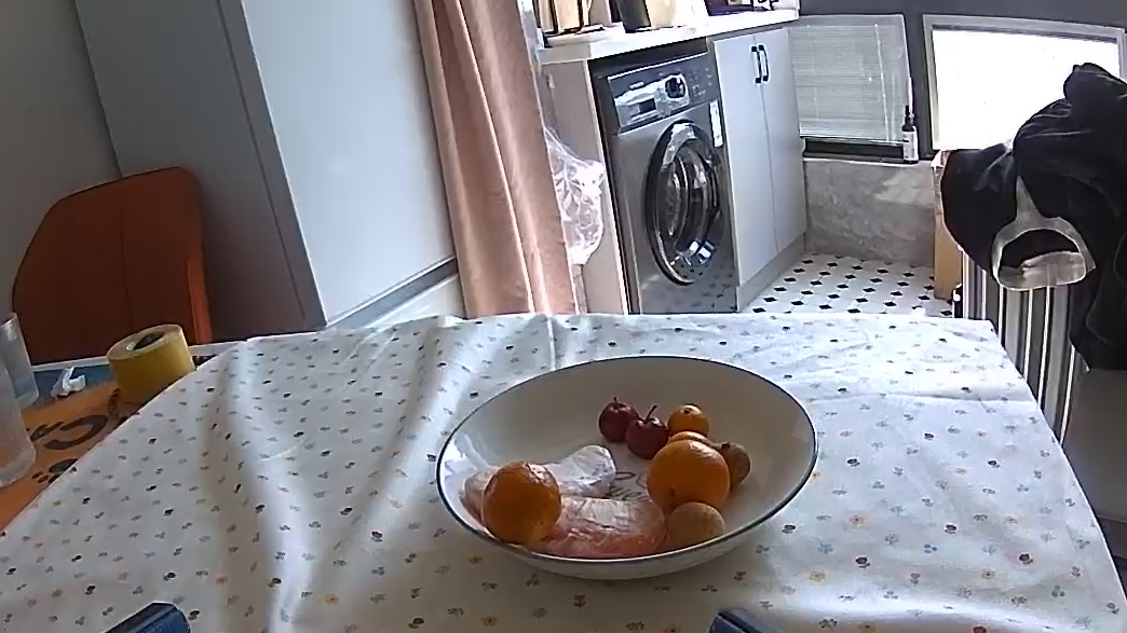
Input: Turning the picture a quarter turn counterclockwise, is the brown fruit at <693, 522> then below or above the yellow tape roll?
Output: Above.
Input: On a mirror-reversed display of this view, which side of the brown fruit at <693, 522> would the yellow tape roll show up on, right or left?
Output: Right.
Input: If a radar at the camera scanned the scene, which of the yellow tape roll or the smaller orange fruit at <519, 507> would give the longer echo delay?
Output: The yellow tape roll.
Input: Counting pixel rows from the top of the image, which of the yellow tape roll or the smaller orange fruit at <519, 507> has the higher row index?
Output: The smaller orange fruit.
